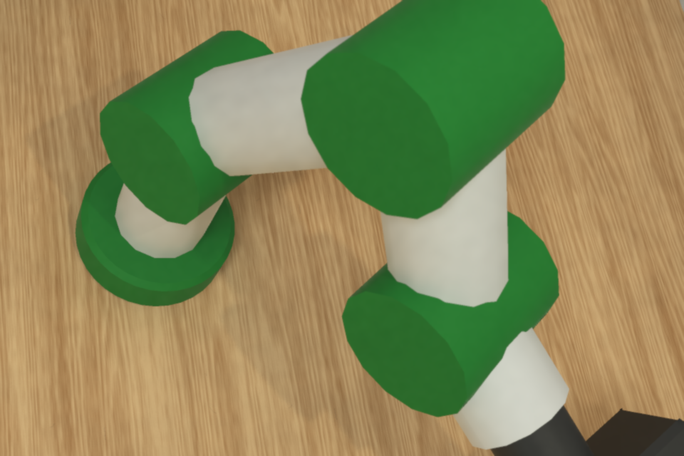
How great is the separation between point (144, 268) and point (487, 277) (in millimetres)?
263

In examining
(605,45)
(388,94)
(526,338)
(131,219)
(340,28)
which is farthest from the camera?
(605,45)

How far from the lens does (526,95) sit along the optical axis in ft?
1.404

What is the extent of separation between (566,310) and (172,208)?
371mm

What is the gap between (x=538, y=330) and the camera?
79.6 cm

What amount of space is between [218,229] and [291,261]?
7.2cm

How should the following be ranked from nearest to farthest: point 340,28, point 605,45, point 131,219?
point 131,219
point 340,28
point 605,45

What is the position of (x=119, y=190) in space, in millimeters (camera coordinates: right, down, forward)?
(-147, -25, 682)

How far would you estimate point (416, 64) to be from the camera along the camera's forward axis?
0.395 meters

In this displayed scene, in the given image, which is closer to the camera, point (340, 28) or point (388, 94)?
point (388, 94)

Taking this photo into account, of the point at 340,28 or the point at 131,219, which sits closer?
the point at 131,219

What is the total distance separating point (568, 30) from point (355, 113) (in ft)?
1.930

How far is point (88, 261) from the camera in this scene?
0.674m

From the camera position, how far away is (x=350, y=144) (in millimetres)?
434

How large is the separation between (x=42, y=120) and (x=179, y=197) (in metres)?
0.212

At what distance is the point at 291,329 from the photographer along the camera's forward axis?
2.370ft

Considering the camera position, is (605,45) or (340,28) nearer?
(340,28)

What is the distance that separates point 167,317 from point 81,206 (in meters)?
0.093

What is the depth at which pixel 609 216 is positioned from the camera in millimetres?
873

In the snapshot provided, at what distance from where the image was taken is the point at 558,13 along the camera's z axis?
0.959 m

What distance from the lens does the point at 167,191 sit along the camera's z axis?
0.565 metres

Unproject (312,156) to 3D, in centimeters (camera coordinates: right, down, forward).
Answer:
(-1.4, -3.4, 48.3)

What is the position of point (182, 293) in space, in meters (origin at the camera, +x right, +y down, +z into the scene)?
(-0.106, 0.044, 0.681)
